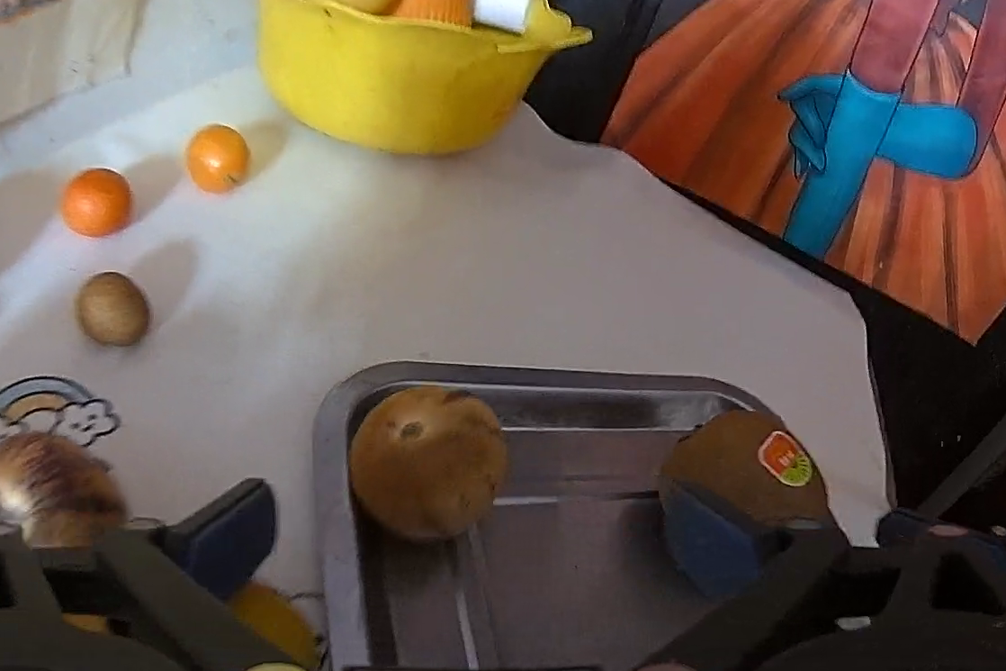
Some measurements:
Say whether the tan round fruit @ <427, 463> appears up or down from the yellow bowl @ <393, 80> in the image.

down

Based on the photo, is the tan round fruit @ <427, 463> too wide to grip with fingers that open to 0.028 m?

yes

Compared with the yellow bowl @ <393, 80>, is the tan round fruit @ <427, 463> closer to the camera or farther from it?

closer

